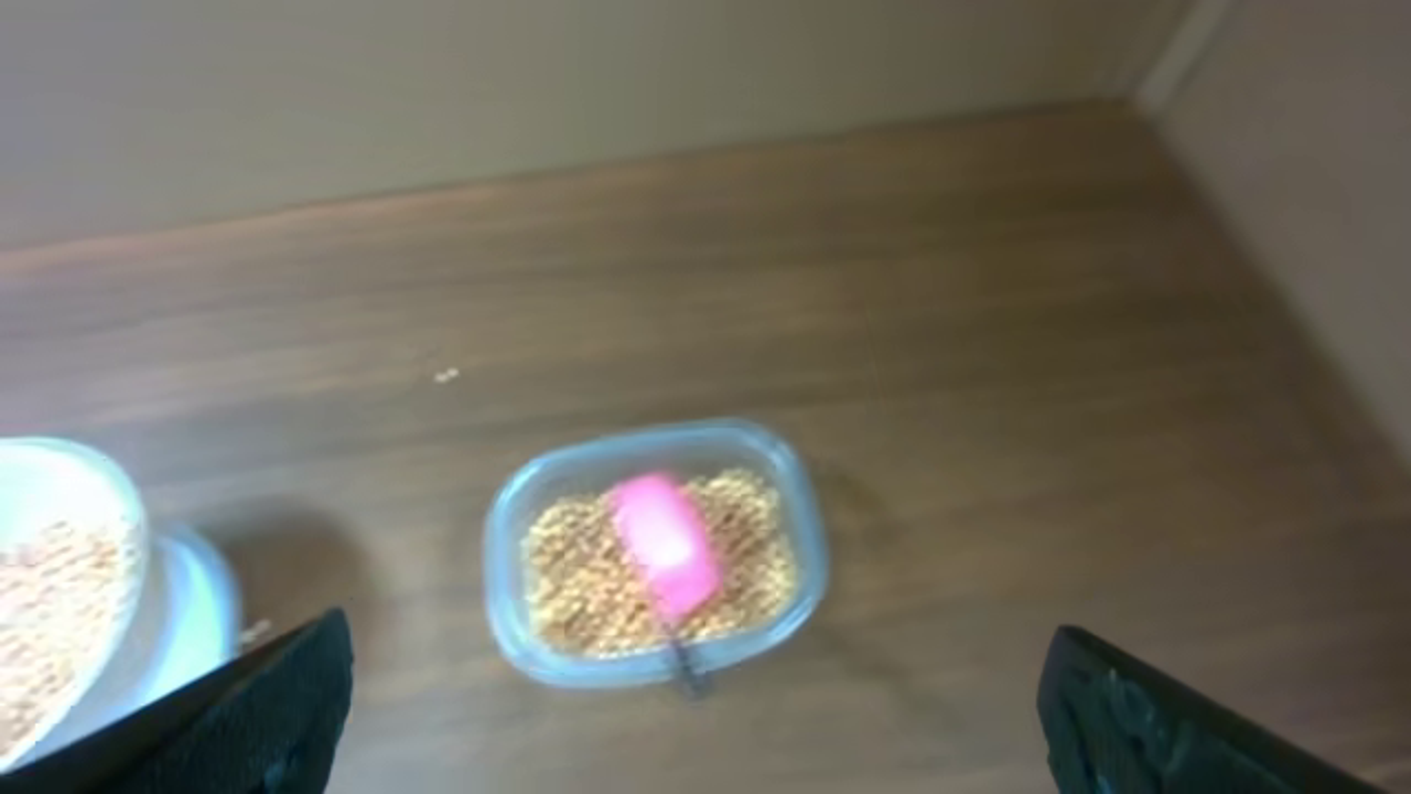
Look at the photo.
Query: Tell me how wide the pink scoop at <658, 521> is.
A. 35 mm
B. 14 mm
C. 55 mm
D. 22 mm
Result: A.
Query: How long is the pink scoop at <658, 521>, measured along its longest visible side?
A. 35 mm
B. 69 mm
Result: B.
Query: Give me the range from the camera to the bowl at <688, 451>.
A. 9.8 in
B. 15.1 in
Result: B.
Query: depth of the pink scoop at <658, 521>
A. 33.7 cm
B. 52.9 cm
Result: A.
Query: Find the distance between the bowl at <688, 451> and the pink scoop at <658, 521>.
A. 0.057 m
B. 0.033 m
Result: A.
